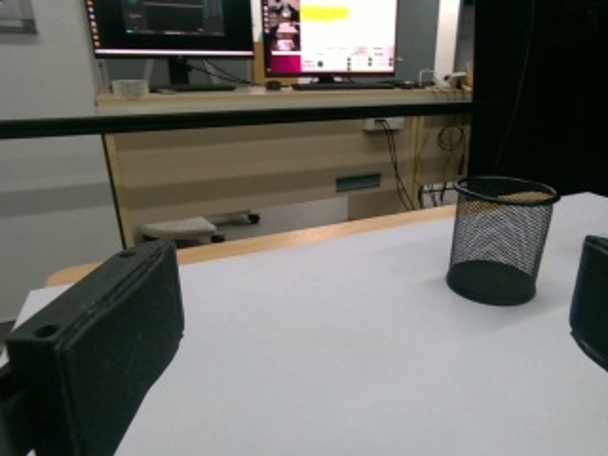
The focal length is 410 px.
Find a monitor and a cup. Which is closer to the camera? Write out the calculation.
Monitor: pixel (329, 37), depth ≈ 178.6 cm
Cup: pixel (506, 204), depth ≈ 33.4 cm
Comparison: 33.4 < 178.6
Answer: cup
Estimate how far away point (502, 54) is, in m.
1.465
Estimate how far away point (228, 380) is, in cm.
27.8
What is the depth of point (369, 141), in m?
1.687
